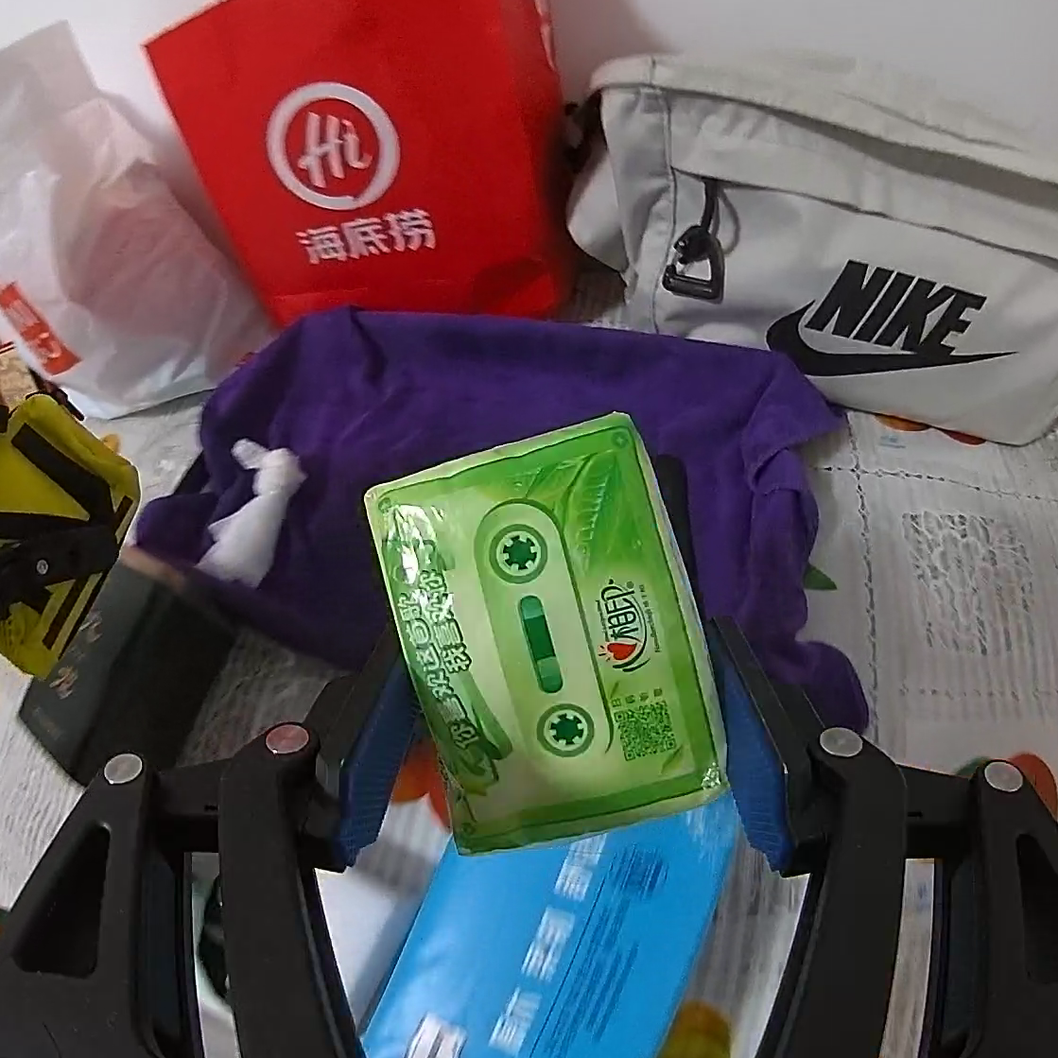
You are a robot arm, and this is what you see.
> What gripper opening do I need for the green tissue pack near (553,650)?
Roughly 52 mm.
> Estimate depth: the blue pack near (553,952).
Approximately 128 mm.
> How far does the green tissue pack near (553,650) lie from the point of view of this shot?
I'd say 97 mm.
